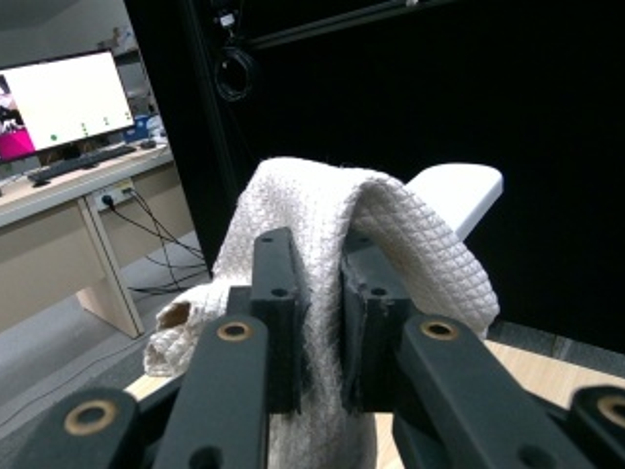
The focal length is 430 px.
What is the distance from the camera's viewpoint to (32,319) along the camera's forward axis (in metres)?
2.14

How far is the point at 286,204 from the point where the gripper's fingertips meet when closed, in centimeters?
1.7

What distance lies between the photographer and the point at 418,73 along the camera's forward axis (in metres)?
1.12

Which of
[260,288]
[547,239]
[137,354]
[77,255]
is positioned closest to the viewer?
[260,288]

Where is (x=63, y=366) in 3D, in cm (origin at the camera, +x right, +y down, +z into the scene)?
(-107.6, 57.0, 173.7)

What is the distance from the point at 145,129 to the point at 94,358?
1088 millimetres

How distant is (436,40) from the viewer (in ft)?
3.47

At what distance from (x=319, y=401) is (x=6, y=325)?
1753mm

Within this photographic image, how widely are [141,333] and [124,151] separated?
0.81 m

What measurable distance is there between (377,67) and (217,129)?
63.5 centimetres

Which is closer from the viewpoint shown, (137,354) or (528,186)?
(528,186)

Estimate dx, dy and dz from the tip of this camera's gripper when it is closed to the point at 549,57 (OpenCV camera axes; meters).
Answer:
(0.504, -0.386, 0.832)

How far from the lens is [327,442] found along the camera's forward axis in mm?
85

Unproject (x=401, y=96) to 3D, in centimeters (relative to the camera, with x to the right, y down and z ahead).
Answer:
(23.7, -37.3, 117.2)

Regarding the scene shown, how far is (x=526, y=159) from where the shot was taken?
41.76 inches

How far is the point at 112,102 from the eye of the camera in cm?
187.6

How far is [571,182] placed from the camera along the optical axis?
1028 millimetres

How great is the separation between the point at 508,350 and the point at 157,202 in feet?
5.14

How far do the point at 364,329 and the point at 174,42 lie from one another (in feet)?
5.08

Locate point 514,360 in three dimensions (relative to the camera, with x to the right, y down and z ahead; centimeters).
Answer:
(23.1, 14.5, 50.7)

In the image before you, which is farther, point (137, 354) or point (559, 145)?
point (137, 354)

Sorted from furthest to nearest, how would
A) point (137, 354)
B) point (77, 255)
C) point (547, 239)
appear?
1. point (137, 354)
2. point (77, 255)
3. point (547, 239)

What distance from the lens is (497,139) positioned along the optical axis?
3.543ft

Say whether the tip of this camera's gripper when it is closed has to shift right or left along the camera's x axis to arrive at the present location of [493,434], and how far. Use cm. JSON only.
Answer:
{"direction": "right", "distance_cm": 2.1}

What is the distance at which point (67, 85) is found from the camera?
1740 mm

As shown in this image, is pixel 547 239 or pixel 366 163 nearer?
pixel 547 239

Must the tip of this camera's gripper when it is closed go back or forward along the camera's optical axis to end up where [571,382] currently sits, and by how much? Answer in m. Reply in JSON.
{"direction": "forward", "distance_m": 0.353}
